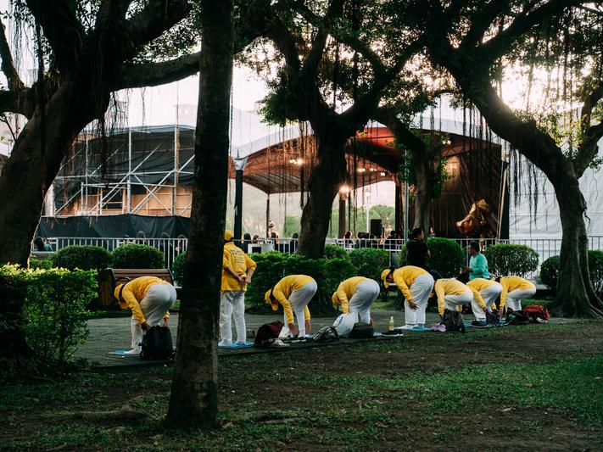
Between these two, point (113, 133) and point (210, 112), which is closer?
point (210, 112)

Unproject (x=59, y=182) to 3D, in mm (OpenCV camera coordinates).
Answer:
(-11955, -2139, 34282)

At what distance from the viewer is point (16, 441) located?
4989mm

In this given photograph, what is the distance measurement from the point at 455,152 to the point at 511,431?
27.6 m

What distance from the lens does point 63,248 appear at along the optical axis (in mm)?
17863

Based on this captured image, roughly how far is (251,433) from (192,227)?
1.66 meters

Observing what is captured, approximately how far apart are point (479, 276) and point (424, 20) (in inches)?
231

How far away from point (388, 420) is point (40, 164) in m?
5.08

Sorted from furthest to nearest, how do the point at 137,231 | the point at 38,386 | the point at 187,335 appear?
1. the point at 137,231
2. the point at 38,386
3. the point at 187,335

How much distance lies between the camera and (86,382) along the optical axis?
748 cm

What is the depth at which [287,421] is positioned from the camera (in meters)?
5.61

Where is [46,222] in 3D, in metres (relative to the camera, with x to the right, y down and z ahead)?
(-10.59, -0.14, 28.78)

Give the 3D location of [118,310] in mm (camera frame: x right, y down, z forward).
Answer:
(-4509, 2089, 17040)

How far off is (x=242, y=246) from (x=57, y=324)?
48.0 feet

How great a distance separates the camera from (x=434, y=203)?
34.1m

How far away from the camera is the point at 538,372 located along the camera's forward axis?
817cm

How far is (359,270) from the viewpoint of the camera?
22.2m

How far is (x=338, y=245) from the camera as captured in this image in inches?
926

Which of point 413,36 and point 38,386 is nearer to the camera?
point 38,386

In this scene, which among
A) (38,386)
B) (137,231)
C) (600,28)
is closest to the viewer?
(38,386)

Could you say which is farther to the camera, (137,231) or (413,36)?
(137,231)

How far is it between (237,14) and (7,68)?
3408mm

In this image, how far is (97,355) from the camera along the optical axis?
9.51m
